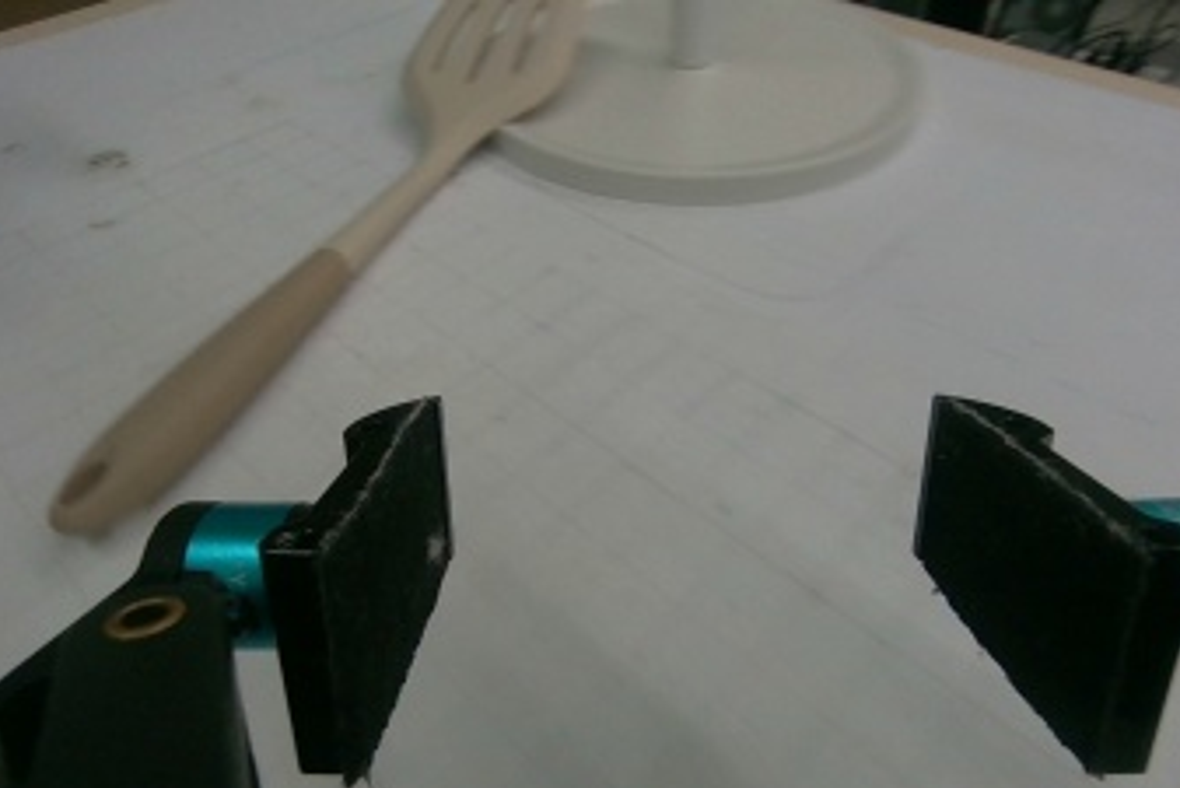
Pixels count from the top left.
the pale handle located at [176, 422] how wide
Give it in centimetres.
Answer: Edge to edge, the pale handle located at [176, 422] spans 2.1 centimeters.
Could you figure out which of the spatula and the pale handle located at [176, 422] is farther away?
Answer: Of the spatula and the pale handle located at [176, 422], the more distant from the viewpoint is the spatula.
